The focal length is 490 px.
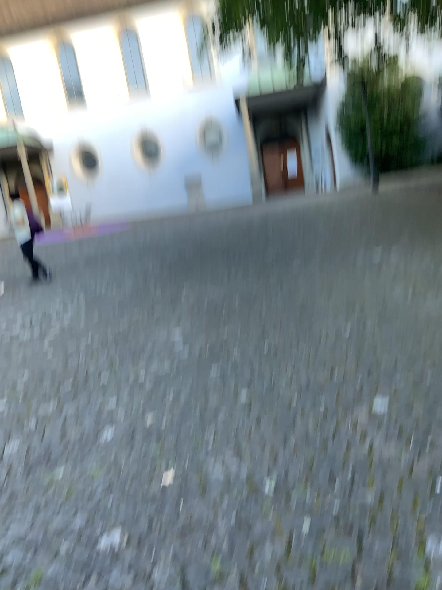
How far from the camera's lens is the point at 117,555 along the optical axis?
5.43 ft

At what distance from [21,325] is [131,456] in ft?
9.47

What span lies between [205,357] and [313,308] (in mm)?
955

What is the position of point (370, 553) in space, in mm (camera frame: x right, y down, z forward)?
(447, 785, 1464)

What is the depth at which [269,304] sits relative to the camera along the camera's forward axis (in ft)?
12.9

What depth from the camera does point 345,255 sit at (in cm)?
486

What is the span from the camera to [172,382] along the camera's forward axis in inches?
114

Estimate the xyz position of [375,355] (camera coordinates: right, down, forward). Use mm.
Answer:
(854, 365, 2713)

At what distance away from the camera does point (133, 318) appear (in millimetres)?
4254

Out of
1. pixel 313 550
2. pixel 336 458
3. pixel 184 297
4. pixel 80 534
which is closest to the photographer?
pixel 313 550

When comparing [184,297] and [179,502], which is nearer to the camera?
[179,502]

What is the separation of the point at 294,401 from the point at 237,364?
63cm

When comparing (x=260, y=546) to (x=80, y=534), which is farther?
(x=80, y=534)

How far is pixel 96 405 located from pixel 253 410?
97cm

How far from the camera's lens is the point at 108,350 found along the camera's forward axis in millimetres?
3645

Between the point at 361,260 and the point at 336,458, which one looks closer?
the point at 336,458

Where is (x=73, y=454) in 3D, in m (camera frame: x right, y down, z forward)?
(-0.70, 0.80, 2.38)

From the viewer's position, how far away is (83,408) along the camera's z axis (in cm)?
283

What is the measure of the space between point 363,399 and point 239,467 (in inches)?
27.7

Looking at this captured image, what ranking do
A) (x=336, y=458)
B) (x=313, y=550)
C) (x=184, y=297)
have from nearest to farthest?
(x=313, y=550) < (x=336, y=458) < (x=184, y=297)

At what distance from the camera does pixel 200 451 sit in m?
2.16

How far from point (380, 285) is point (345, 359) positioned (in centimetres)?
126

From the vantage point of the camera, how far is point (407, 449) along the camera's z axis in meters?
1.88
